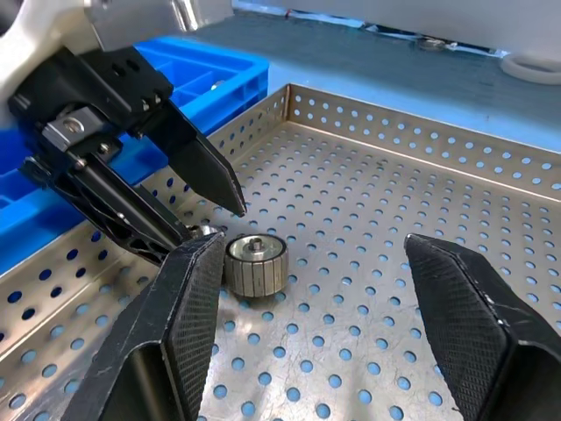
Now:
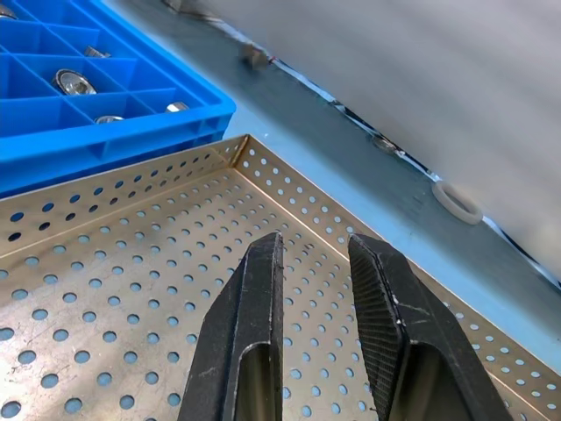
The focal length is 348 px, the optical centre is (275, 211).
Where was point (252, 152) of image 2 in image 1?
[298, 98]
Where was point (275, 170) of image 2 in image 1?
[325, 105]
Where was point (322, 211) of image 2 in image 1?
[383, 125]
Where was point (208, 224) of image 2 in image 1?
[282, 172]
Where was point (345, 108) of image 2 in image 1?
[377, 26]
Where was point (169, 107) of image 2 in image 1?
[212, 88]
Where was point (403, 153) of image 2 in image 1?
[455, 44]
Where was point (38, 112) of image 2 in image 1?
hidden
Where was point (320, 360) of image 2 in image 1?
hidden
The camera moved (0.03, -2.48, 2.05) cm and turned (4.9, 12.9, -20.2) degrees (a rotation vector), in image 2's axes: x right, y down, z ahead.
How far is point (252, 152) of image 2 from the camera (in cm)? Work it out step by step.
Same point in image 1: (298, 98)
Lens distortion: small
With the camera's turn undone = (298, 98) rotated by (-4.9, -12.9, 20.2) degrees = (253, 131)
Disparity in y = 131 - 152 = -21 px
Pixels from centre = 131 - 211 = -80 px
Depth = (focal length × move down - pixels from centre × move ahead) / disparity = (348 × (-2.48) - (-80) × 2.05) / (-21) = (-863.04 - (-164)) / (-21) = -699.04 / (-21) = 33.3 cm
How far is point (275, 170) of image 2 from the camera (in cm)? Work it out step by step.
Same point in image 1: (325, 105)
Lens distortion: small
With the camera's turn undone = (325, 105) rotated by (-4.9, -12.9, 20.2) degrees = (275, 147)
Disparity in y = 147 - 170 = -23 px
Pixels from centre = 147 - 211 = -64 px
Depth = (focal length × move down - pixels from centre × move ahead) / disparity = (348 × (-2.48) - (-64) × 2.05) / (-23) = (-863.04 - (-131.2)) / (-23) = -731.84 / (-23) = 31.8 cm
